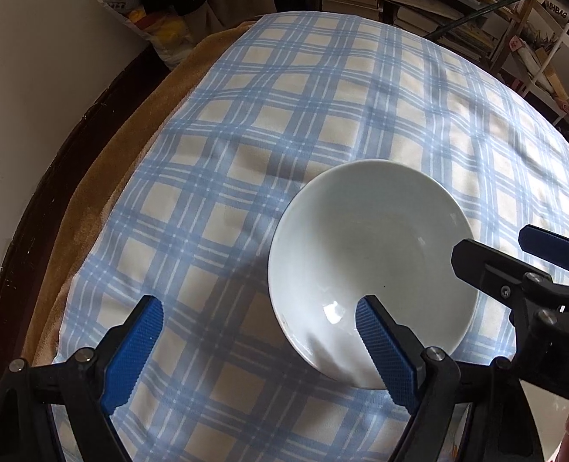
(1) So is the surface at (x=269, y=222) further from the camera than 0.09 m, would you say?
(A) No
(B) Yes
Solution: B
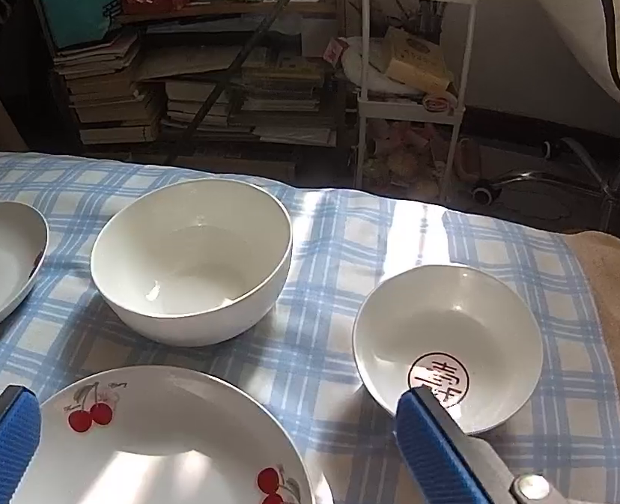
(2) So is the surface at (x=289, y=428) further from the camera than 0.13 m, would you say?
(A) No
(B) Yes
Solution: B
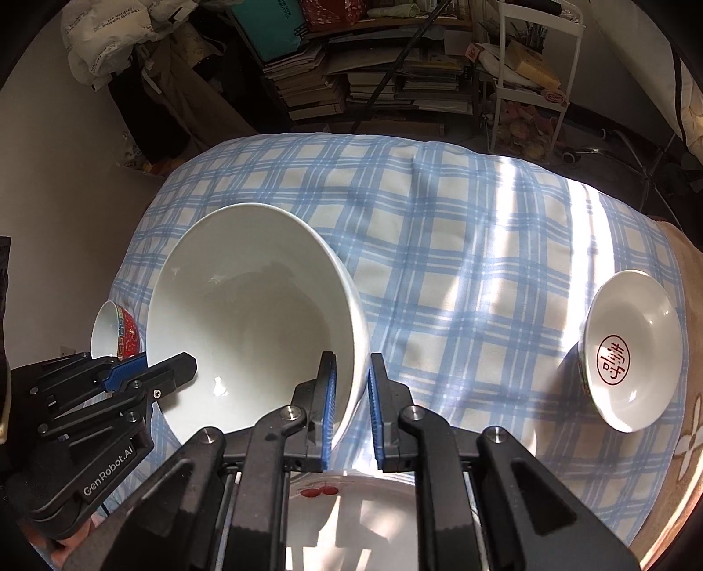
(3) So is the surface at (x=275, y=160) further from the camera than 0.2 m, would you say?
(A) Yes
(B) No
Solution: A
